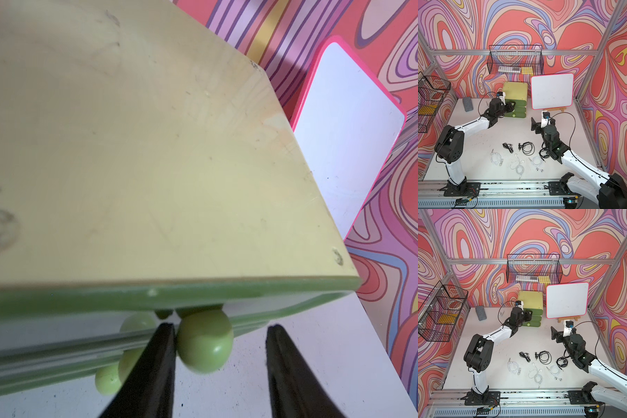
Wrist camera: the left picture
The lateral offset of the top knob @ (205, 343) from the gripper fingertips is 0.8 cm to the left.
